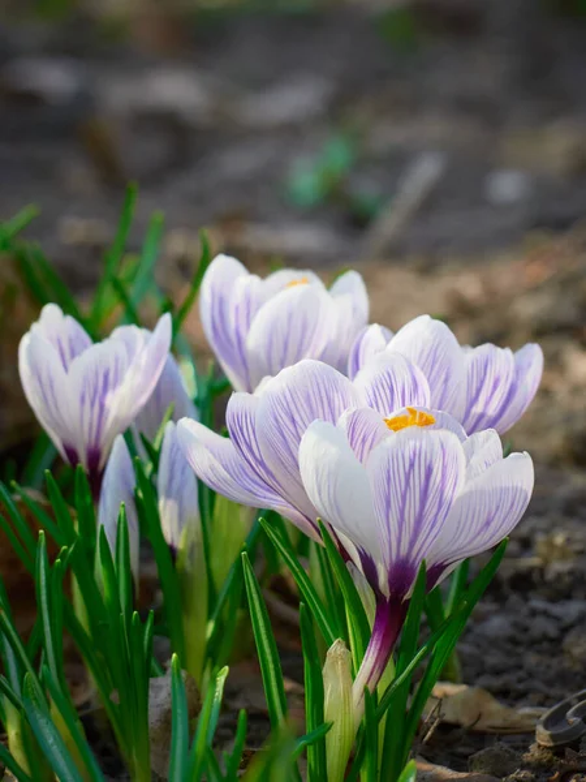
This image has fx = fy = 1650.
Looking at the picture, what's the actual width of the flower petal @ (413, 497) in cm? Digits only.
2
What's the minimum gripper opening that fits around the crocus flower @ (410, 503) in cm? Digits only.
5
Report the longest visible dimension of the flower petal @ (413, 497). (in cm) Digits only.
4
